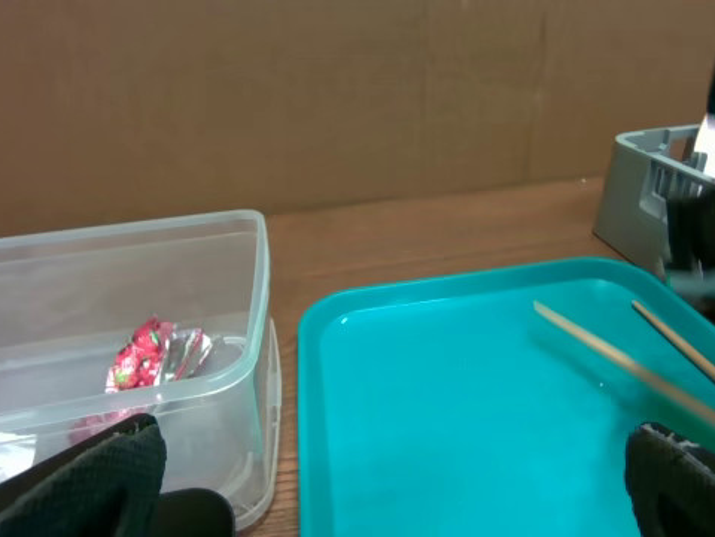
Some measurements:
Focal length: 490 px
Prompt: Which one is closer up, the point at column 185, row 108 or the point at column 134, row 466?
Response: the point at column 134, row 466

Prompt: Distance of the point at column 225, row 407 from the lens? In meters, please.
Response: roughly 0.215 meters

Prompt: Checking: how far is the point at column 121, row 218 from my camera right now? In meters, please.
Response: roughly 0.604 meters

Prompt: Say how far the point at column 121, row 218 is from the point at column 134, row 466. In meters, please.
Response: roughly 0.577 meters

